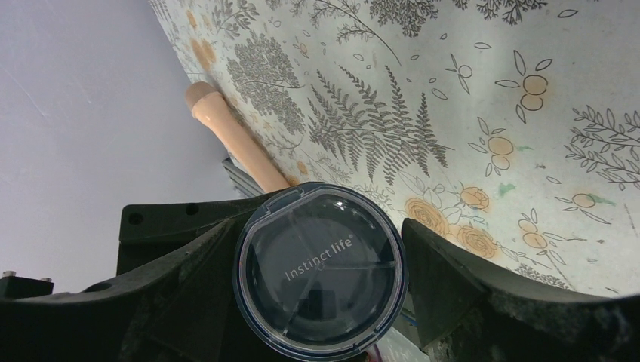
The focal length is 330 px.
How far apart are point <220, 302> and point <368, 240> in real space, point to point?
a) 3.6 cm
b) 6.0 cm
b
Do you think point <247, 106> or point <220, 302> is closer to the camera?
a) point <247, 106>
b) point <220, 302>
b
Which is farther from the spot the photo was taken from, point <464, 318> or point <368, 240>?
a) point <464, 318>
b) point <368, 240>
b
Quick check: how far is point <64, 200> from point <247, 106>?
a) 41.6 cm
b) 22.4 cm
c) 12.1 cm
a
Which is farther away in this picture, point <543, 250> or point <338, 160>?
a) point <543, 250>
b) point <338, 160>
b
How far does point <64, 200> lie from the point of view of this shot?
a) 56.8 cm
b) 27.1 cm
a
